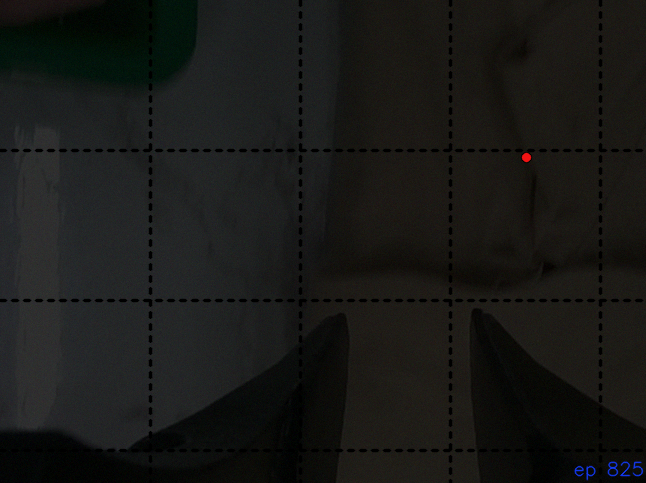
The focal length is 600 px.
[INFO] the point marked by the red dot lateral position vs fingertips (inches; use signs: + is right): 2.4
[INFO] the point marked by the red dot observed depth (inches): 12.1
